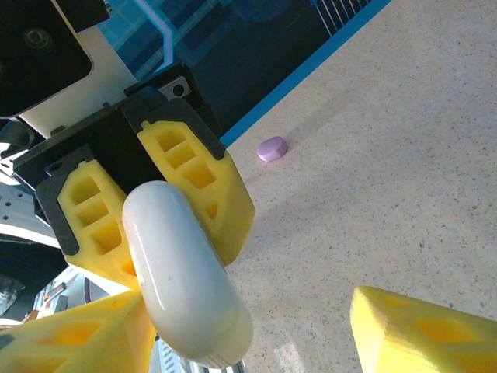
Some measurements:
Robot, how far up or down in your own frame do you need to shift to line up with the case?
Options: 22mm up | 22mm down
22mm up
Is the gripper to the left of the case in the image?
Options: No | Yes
No
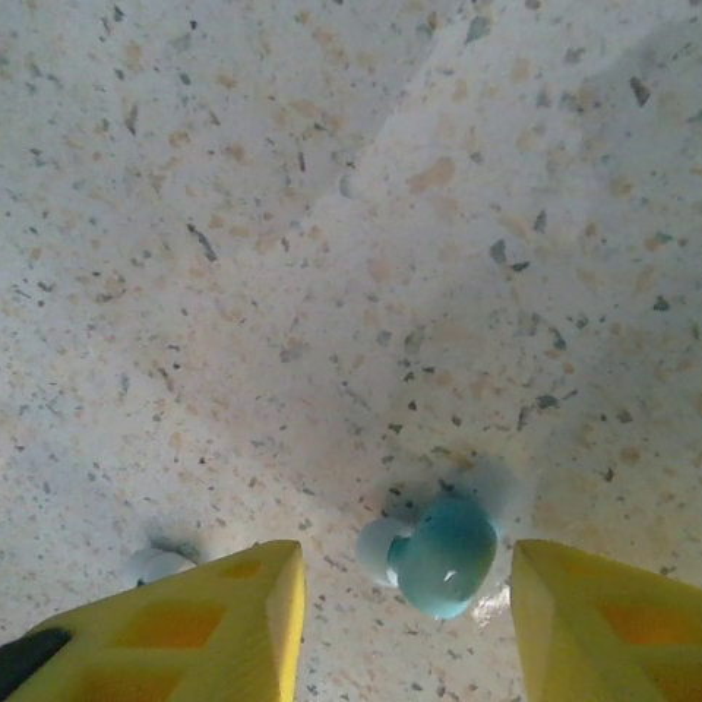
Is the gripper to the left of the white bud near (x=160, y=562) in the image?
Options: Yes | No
No
